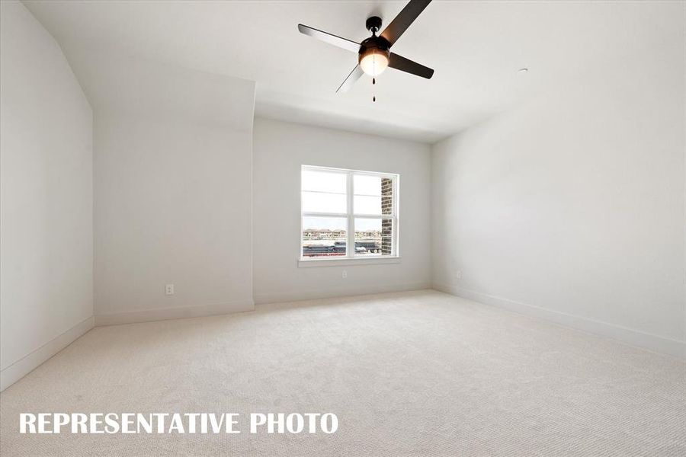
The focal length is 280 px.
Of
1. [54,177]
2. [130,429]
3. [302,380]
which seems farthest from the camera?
[54,177]

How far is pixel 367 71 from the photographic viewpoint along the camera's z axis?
2.22 m

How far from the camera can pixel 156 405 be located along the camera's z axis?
67.2 inches

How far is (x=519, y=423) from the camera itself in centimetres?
156

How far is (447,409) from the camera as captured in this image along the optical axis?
168cm

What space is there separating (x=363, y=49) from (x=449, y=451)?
8.44 feet

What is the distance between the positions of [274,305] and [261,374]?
200cm

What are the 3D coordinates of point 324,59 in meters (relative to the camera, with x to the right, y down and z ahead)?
(-0.18, -1.68, 2.79)

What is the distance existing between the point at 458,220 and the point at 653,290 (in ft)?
8.14

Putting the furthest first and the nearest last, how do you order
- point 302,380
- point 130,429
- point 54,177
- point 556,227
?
point 556,227 → point 54,177 → point 302,380 → point 130,429

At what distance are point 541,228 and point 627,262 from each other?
0.89 m

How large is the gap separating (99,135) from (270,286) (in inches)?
107

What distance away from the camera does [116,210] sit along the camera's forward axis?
3.21 m

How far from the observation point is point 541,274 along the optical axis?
3516mm

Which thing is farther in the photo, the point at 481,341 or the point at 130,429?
the point at 481,341

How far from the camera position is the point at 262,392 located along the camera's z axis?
6.08 ft

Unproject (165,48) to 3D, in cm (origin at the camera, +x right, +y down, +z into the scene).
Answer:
(-166, -168, 262)

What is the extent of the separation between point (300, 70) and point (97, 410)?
321 cm

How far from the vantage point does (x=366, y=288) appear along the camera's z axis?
4773 millimetres

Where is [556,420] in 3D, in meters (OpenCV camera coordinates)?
(1.21, 1.09, 1.59)

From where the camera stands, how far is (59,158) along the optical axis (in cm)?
249

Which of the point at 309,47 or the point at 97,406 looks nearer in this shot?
the point at 97,406

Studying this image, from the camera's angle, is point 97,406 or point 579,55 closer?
point 97,406
